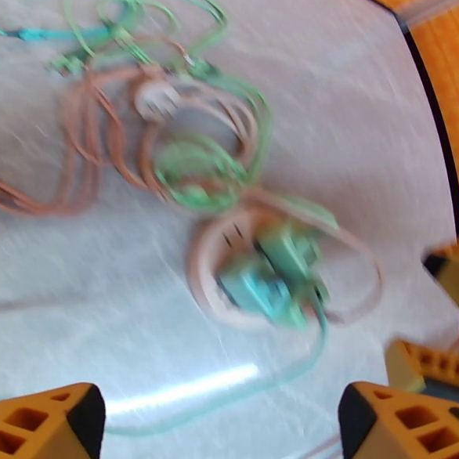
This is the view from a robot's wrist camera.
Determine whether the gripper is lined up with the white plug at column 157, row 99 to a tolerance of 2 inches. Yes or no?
no

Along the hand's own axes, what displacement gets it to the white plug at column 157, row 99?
left 2.2 inches; up 2.6 inches; forward 9.7 inches

